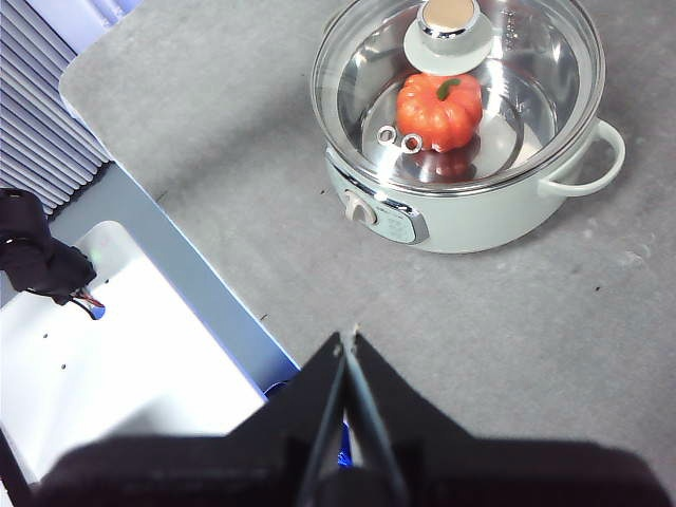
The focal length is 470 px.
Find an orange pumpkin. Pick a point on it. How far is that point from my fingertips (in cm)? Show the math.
Where the fingertips would meet: at (346, 343), depth ≈ 13.4 cm
Orange pumpkin: at (439, 108), depth ≈ 43.0 cm
Ahead = object depth - fingertip depth = 43.0 - 13.4 = 29.6 cm
Right of the fingertips ≈ 8.4 cm
Down from the fingertips ≈ -15.5 cm
Straight-line distance = sqrt(ahead^2 + right^2 + down^2) = sqrt(29.6^2 + 8.4^2 + (-15.5)^2) = 34.5 cm
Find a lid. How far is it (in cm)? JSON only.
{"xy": [539, 71], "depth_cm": 45.7}
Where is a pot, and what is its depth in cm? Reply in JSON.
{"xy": [475, 198], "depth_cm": 36.9}
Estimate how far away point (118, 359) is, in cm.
52.2
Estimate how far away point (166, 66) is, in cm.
69.6
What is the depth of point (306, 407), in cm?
8.7
